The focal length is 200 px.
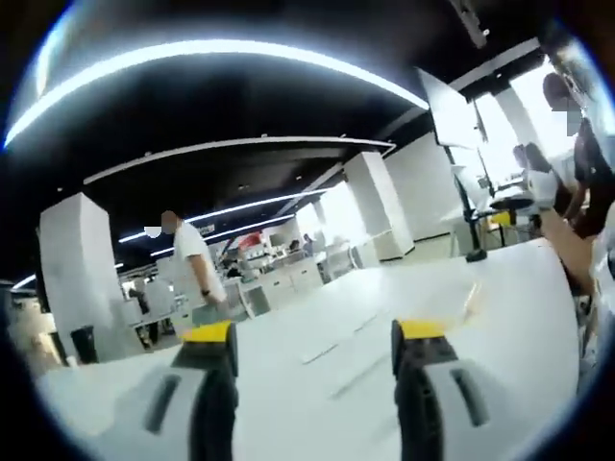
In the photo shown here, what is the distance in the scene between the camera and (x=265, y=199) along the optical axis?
5.447 meters

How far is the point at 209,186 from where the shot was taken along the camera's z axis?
3604 millimetres

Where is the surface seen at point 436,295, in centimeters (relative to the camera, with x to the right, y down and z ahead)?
(37.8, 19.5, 50.6)

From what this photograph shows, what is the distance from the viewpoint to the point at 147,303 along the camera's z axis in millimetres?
1672

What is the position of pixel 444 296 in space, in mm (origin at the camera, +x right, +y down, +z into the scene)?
(385, 191, 475)

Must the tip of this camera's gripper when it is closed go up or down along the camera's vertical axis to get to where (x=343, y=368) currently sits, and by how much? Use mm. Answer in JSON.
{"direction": "down", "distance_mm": 246}

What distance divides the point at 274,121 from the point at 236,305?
2627mm

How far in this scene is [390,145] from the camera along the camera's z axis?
185.42 inches

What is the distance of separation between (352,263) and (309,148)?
8.044 feet

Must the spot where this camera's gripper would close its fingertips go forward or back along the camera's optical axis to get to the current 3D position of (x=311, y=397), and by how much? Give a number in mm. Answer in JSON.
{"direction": "forward", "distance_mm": 165}

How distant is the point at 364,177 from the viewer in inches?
188.00

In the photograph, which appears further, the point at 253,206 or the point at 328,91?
the point at 253,206

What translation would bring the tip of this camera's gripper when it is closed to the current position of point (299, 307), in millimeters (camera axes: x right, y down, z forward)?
(-57, 318, 795)

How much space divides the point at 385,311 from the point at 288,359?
0.322 m

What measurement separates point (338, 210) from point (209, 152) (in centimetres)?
395.6

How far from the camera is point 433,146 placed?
13.427ft

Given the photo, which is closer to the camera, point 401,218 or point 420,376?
point 420,376

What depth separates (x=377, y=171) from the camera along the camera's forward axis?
15.532ft

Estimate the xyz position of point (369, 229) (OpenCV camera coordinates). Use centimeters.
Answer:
(145.7, -4.1, 498.3)

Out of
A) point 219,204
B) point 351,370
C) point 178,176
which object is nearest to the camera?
point 351,370

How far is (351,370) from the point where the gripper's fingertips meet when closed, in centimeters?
33.6

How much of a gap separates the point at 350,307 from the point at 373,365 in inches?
14.72

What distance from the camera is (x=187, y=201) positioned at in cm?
365.4

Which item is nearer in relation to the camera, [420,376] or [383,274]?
[420,376]

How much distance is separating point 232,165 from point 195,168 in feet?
2.264

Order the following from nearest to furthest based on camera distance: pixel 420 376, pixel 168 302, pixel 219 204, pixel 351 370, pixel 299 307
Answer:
pixel 420 376, pixel 351 370, pixel 299 307, pixel 168 302, pixel 219 204

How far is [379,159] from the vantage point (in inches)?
193.38
